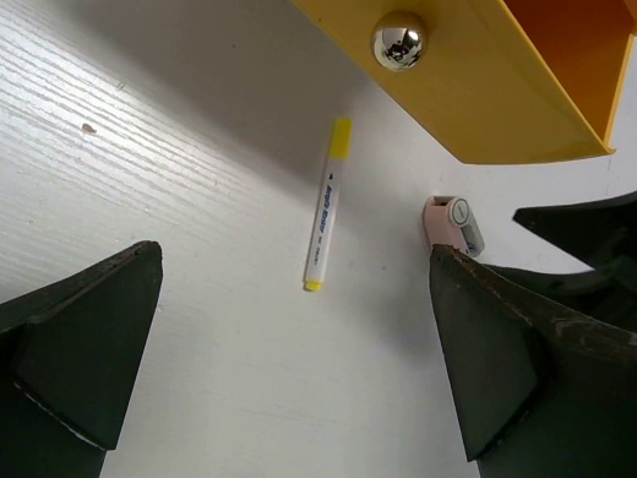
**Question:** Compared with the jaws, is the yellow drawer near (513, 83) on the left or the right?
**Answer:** Right, that's it.

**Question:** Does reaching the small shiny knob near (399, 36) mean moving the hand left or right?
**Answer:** Hmm, right.

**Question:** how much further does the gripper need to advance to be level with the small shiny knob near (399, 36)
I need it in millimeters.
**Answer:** 83 mm along the approach axis.

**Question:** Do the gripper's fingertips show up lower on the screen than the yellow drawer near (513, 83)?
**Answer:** Yes.

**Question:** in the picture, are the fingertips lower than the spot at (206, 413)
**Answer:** No.

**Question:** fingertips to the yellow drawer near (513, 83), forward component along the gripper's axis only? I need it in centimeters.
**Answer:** Roughly 8.0 cm ahead of the tips.

